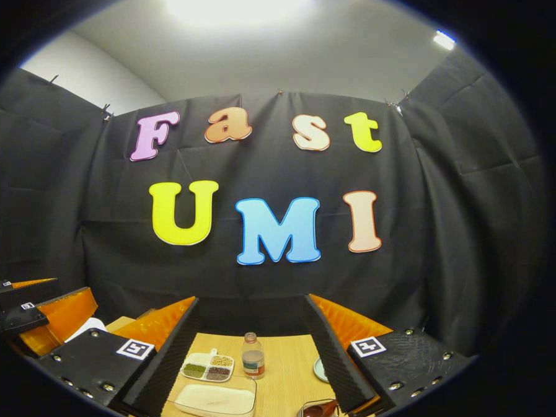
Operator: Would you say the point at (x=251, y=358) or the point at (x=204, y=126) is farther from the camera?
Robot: the point at (x=204, y=126)
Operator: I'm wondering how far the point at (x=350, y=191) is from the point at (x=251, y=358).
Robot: 85 cm
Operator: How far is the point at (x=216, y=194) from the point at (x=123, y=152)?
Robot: 63 cm
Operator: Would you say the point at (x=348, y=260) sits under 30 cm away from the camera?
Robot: no
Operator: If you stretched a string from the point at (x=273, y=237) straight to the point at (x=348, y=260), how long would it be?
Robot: 36 cm
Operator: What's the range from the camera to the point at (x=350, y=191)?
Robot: 91 cm
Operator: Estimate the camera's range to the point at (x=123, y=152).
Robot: 80 cm
